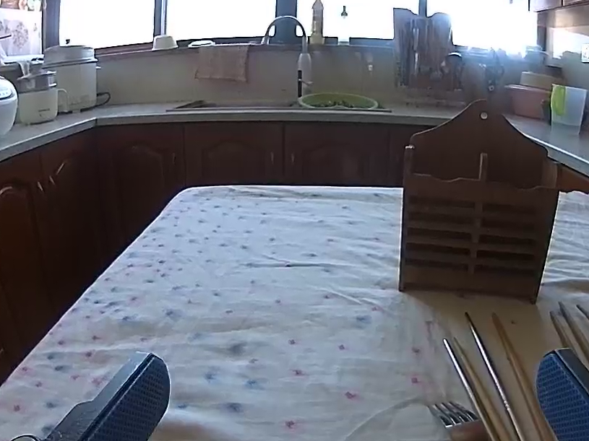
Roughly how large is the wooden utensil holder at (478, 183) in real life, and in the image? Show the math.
Real size ≈ 18.8 cm
Opposite edges: (471, 292), (487, 105)
Apparent size = √((487 - 471)² + (292 - 105)²) = 188 px
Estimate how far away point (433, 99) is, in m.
1.82
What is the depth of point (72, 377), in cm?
27.0
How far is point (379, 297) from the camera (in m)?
0.42
